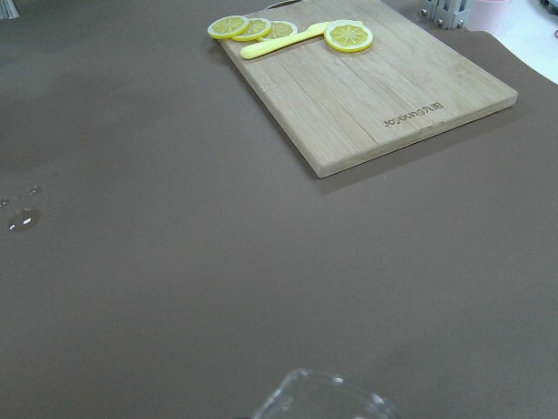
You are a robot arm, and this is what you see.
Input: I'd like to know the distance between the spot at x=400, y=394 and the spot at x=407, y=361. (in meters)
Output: ~0.023 meters.
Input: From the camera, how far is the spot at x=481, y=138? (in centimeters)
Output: ~42.7 centimeters.
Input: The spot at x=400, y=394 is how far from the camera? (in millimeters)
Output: ~273 millimeters.
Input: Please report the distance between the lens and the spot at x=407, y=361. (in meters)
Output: ~0.286 meters.
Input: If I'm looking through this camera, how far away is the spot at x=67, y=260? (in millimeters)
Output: ~361 millimeters.
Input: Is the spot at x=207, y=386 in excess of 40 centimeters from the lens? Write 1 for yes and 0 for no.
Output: 0
